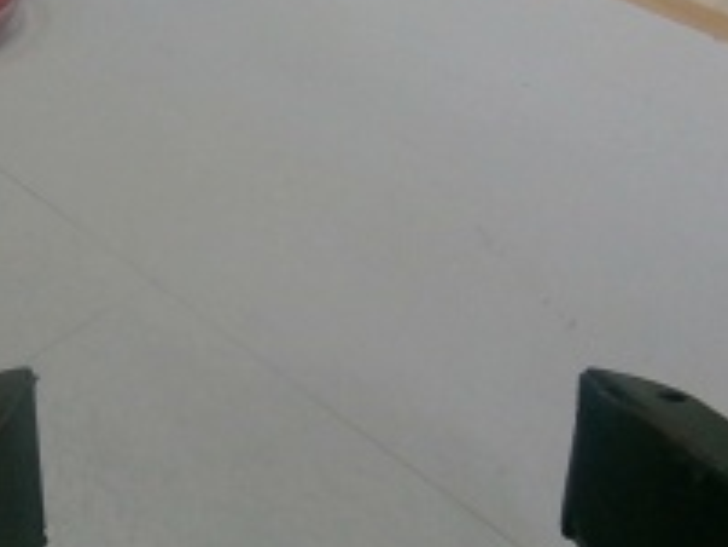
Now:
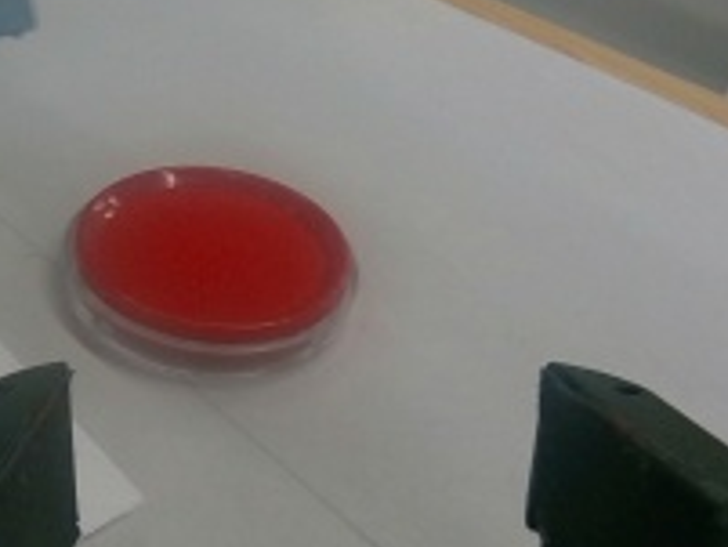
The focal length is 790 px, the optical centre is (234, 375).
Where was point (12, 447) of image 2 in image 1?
on the gripper
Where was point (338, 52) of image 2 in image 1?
out of view
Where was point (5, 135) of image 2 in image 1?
out of view
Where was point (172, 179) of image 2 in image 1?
out of view
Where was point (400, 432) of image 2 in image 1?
[38, 102]
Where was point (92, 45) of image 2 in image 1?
out of view
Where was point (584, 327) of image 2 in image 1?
[230, 44]
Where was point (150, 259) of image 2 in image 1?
out of view
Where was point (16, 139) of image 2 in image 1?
out of view
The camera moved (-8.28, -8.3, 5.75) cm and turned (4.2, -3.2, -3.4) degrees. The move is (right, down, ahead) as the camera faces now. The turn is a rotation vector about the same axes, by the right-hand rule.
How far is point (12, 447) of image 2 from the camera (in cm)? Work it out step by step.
Same point in image 1: it moves with the camera, so can't triangulate
Estimated depth ≈ 7.9 cm
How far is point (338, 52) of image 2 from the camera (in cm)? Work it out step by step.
Same point in image 1: out of view, so can't triangulate
Estimated depth ≈ 35.4 cm
